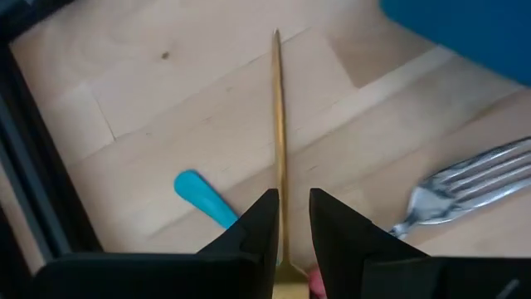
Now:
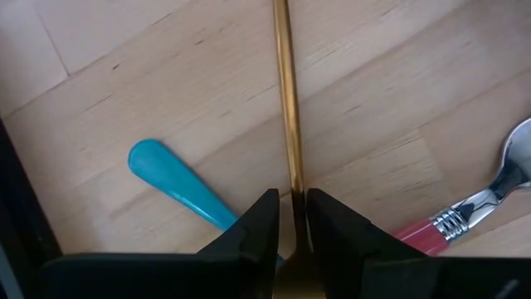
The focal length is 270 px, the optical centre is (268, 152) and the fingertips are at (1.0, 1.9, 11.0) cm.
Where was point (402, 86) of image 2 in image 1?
[352, 148]
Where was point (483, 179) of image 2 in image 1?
[401, 215]
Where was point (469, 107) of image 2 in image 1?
[390, 168]
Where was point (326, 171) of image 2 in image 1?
[299, 208]
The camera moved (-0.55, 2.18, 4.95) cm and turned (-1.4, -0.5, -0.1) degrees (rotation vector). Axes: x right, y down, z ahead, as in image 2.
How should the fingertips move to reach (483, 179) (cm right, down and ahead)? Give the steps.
In image 1: (401, 215)
Lens distortion: small
Without the rotation = (401, 215) rotated by (1.4, 0.5, 0.1) degrees = (403, 209)
Parallax in x = 403 - 483 = -80 px
Pixels from centre = 403 - 268 = 135 px
Depth = (focal length * move right - pixels from centre * move ahead) / parallax = (270 * (-0.55) - 135 * 4.95) / (-80) = (-148.5 - 668.25) / (-80) = -816.75 / (-80) = 10.2 cm
Right of the camera ≈ 8.3 cm
Down from the camera ≈ 1.1 cm
From the fingertips = (right, down, depth) - fingertips = (8.3, 1.1, 10.2) - (1.0, 1.9, 11.0) = (7.3, -0.8, -0.8) cm
Between the fingers? no
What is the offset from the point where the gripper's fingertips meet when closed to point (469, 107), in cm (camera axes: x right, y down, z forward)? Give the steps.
In image 1: (390, 168)
Lens distortion: small
Without the rotation = (390, 168) rotated by (1.4, 0.5, 0.1) degrees = (393, 162)
Parallax in x = 393 - 469 = -76 px
Pixels from centre = 393 - 268 = 125 px
Depth = (focal length * move right - pixels from centre * move ahead) / parallax = (270 * (-0.55) - 125 * 4.95) / (-76) = (-148.5 - 618.75) / (-76) = -767.25 / (-76) = 10.1 cm
Right of the camera = (x - centre x) * depth / focal length = (469 - 268) * 10.1 / 270 = 7.5 cm
Down from the camera = (y - centre y) * depth / focal length = (107 - 152) * 10.1 / 270 = -1.7 cm
From the fingertips = (right, down, depth) - fingertips = (7.5, -1.7, 10.1) - (1.0, 1.9, 11.0) = (6.5, -3.6, -0.9) cm
Between the fingers? no
